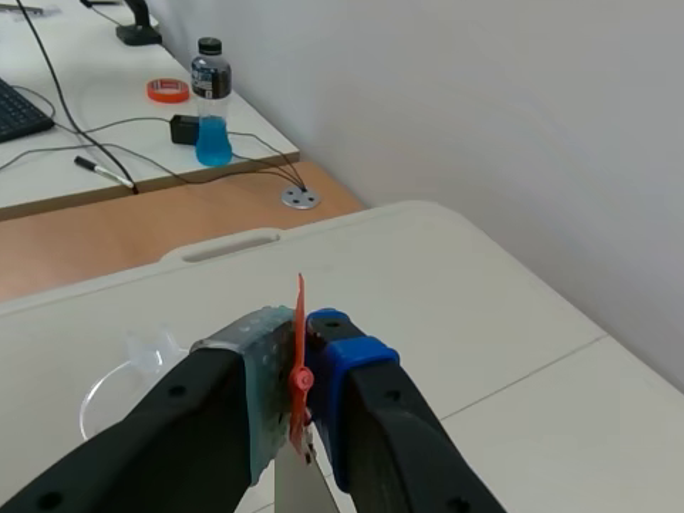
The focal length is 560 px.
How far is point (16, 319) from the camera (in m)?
0.456
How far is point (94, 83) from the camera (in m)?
1.260
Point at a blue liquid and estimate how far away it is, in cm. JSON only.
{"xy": [212, 147], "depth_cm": 106.5}
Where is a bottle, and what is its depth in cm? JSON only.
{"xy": [212, 80], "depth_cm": 95.9}
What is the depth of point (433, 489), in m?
0.068
